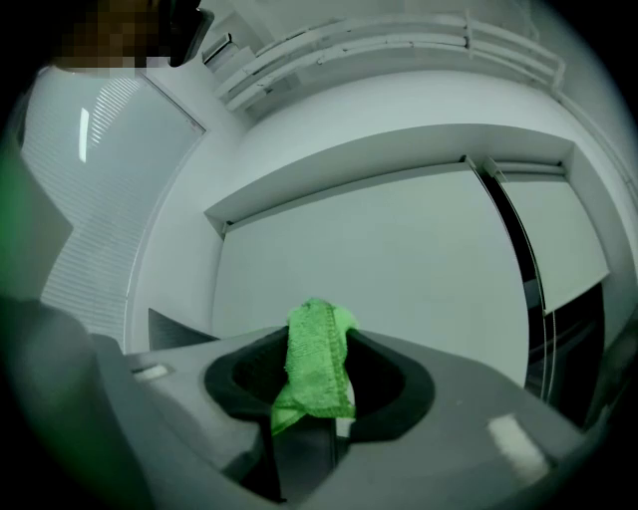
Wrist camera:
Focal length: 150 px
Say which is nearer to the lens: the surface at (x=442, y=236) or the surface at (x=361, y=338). The surface at (x=361, y=338).
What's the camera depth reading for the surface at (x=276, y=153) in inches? 25.1 inches.
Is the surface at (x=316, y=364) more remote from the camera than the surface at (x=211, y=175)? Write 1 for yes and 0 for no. 0
